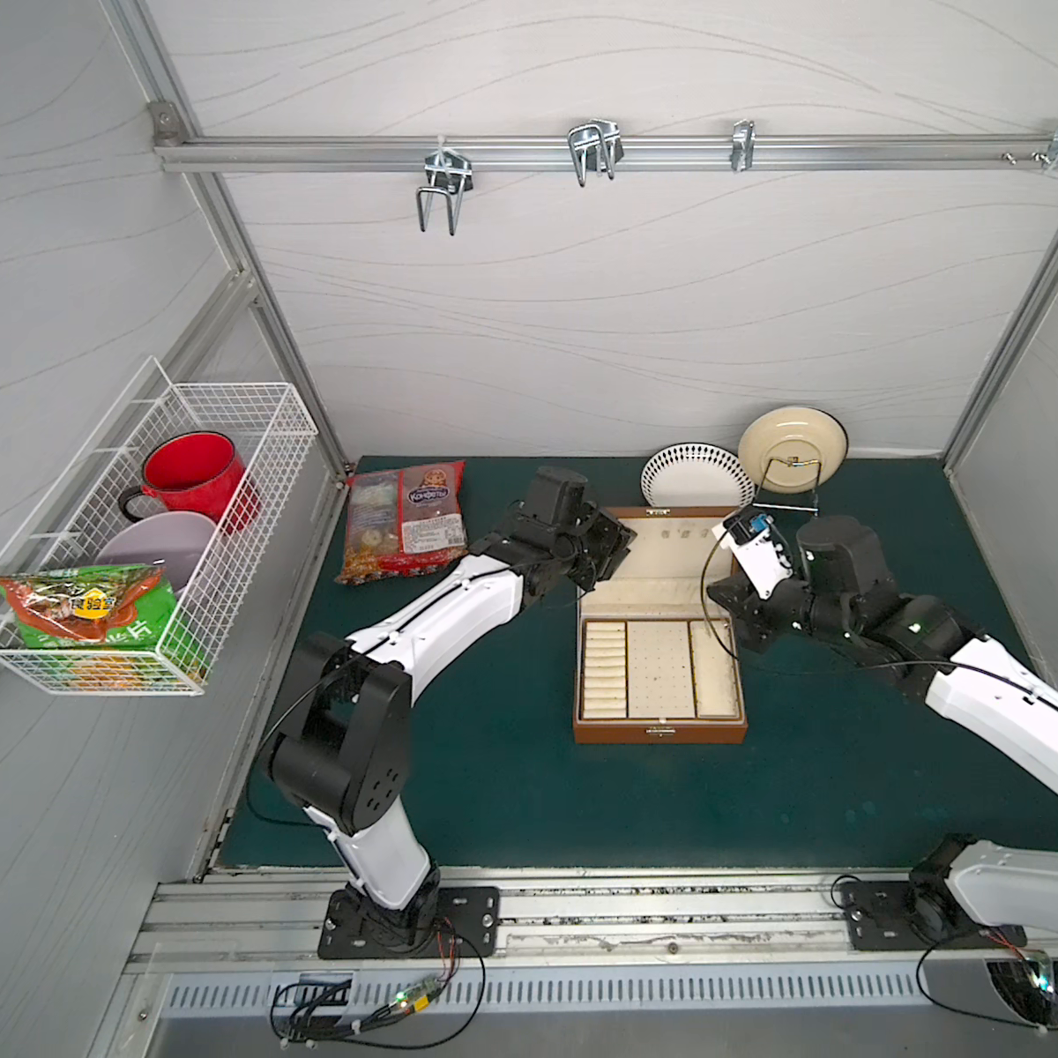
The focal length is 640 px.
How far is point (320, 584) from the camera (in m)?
1.062
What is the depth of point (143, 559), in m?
0.650
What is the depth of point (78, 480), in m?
0.663
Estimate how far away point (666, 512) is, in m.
0.865
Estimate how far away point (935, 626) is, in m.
0.543
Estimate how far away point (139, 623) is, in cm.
55.4
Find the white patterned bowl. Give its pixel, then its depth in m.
(678, 475), 1.203 m
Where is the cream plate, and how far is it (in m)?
(787, 450), 1.055 m
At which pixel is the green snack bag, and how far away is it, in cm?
(118, 624), 54.5 cm
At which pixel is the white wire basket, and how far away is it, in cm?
(133, 576), 55.8 cm
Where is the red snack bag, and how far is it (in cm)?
(409, 519), 109.1 cm
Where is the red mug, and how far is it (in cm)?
(193, 471), 66.3 cm
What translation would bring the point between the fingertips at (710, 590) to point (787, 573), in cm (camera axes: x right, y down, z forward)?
7.4, -2.6, -7.0
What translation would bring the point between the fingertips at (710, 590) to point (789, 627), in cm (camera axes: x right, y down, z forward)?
6.6, 2.5, -10.9
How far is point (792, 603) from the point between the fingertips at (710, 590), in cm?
13.4
